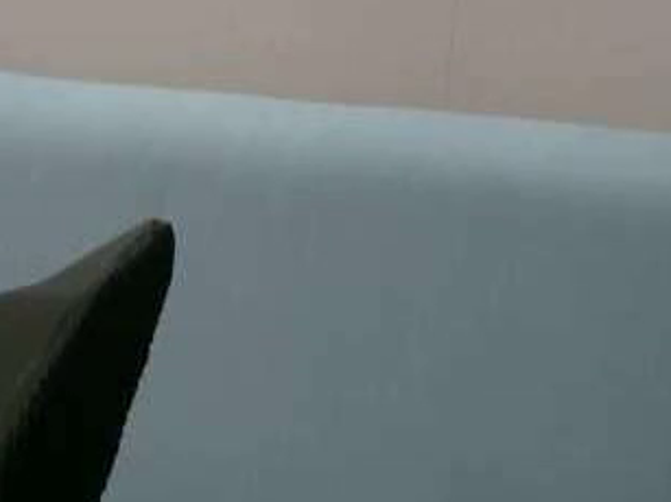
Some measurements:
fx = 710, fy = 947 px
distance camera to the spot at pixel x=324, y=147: 32 cm.
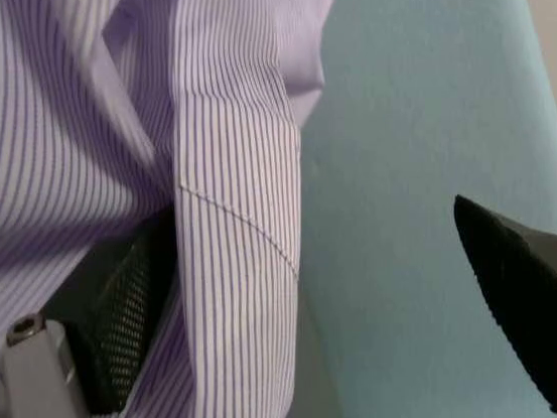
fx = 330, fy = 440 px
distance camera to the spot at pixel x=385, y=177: 43 cm.
